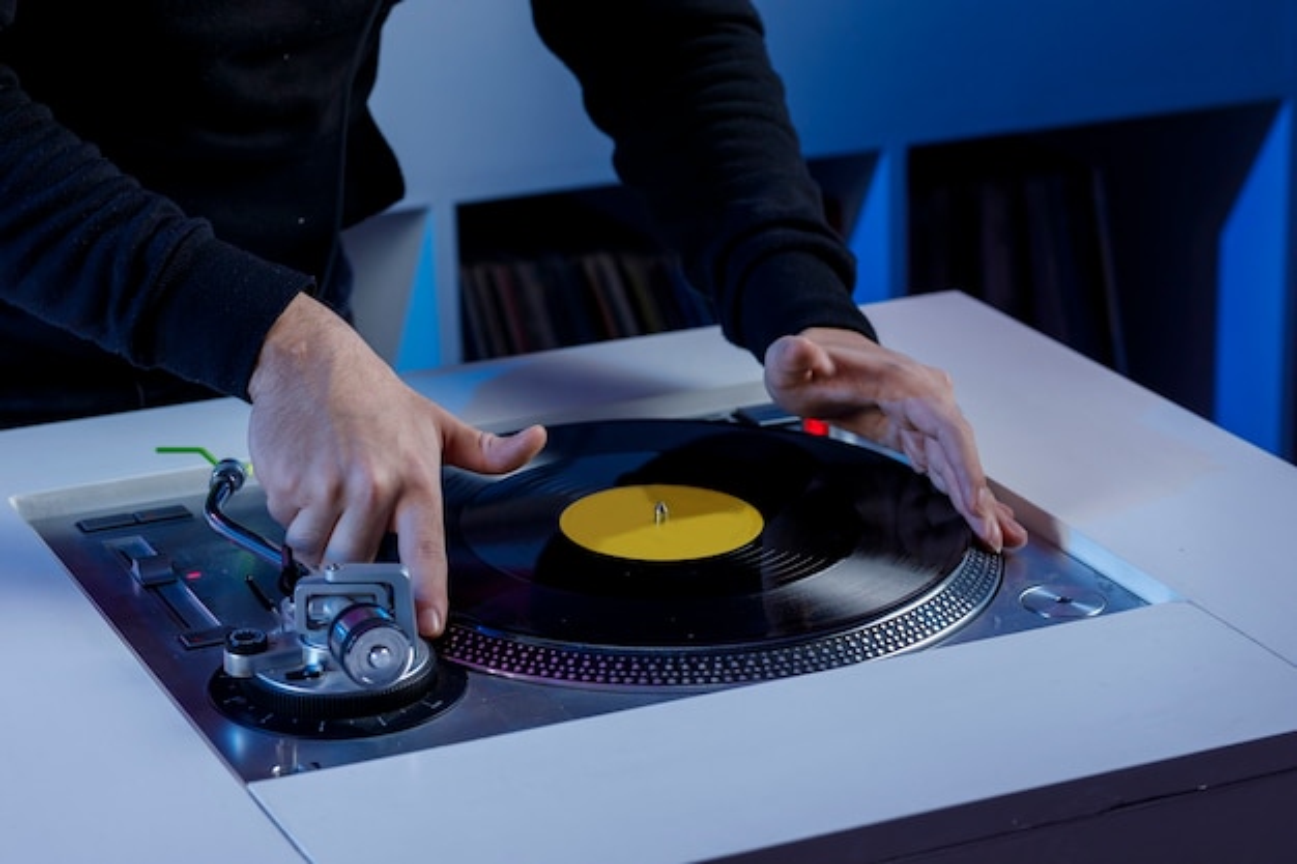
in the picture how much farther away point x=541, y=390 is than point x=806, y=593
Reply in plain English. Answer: Close to 1.2 feet.
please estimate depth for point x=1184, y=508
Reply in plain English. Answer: It's about 5.5 feet away.
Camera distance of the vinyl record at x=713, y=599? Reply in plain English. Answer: That's 5.0 feet.
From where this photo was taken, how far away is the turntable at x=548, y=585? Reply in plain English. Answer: Close to 5.1 feet.
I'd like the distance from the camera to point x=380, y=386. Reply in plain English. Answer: It's roughly 5.3 feet from the lens.
